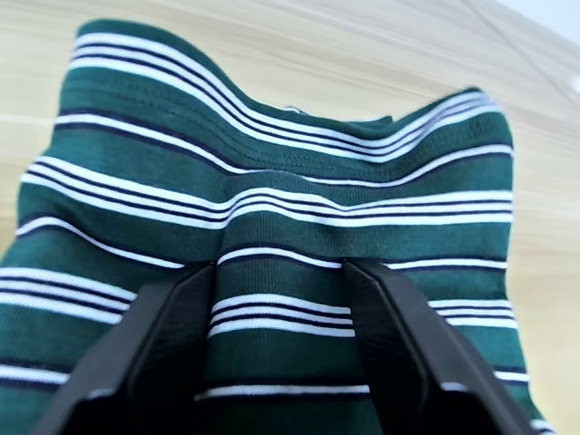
I want the depth gap: how far behind pixel (x=304, y=391) is the T-shirt near (x=291, y=182)? A rough figure will do. Spell it out.
Twenty-six millimetres
Tell me the distance between the camera and pixel (x=469, y=170). A rough figure will do. Spell it out.
One hundred two millimetres
depth of pixel (x=132, y=116)
A rough figure will do. Spell it out.
Eighty-nine millimetres
Let me know the depth of pixel (x=339, y=409). A rough figure will do. Spell it out.
Eighty-one millimetres
In this picture, how far from the camera is pixel (x=192, y=64)? A rough figure will do. Spell it out.
Ninety-seven millimetres
